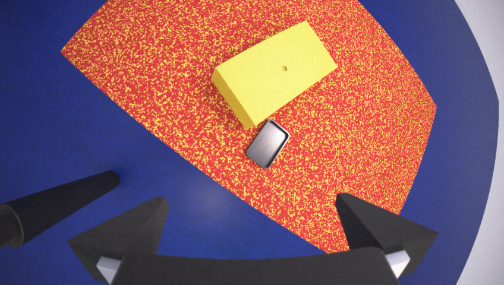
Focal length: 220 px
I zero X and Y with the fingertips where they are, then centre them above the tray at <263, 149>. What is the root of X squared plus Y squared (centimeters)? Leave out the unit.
10.9
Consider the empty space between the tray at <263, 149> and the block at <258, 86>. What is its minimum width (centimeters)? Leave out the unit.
1.0
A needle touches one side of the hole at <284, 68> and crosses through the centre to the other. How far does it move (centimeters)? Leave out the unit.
0.9
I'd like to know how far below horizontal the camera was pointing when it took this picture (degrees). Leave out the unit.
73
